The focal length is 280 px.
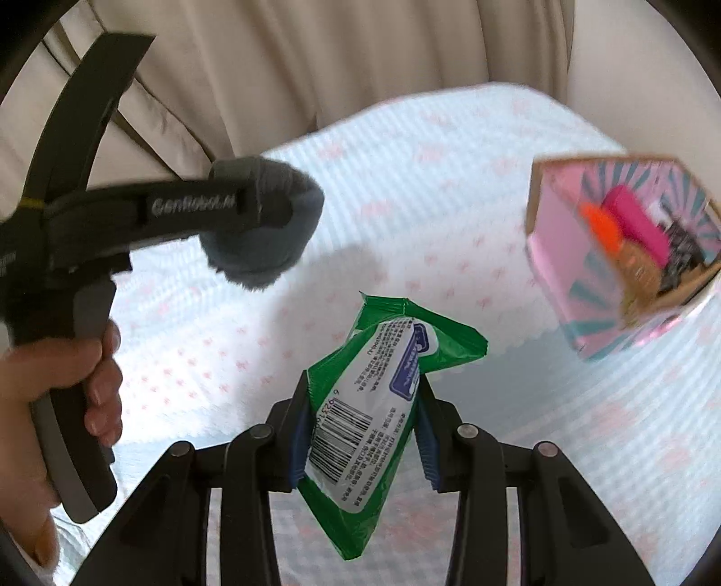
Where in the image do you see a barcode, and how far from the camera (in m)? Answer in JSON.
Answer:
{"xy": [341, 439], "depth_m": 0.086}

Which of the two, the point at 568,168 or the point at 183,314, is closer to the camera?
the point at 568,168

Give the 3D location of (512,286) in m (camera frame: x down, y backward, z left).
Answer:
(-0.021, -0.256, -0.157)

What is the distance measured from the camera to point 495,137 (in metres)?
0.369

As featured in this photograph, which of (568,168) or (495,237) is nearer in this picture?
(568,168)

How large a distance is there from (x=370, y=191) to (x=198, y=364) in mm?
345

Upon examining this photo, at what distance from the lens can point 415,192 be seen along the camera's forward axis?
0.353 m

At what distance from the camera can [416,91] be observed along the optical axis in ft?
1.759

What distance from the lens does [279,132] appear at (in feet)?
1.886

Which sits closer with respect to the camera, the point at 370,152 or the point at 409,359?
the point at 409,359

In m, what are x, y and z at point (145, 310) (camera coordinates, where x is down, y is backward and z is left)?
(0.009, -0.419, 0.421)

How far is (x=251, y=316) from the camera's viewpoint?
0.336 m

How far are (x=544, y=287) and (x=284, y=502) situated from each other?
0.365m

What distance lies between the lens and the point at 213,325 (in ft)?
1.143

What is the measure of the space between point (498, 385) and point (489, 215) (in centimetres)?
20.4

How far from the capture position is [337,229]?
35.9cm

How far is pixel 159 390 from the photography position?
326 millimetres

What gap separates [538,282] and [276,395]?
30.5 centimetres
